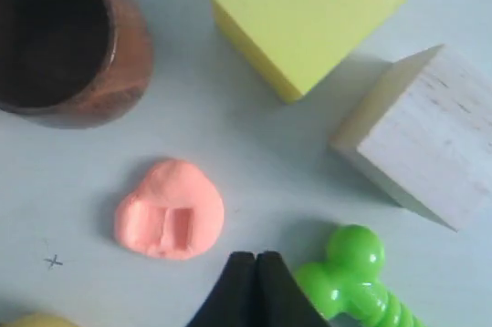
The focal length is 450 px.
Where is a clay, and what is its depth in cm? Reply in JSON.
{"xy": [171, 219], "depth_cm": 24.8}
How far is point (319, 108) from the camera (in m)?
0.26
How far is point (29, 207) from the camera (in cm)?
25.9
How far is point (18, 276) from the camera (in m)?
0.26
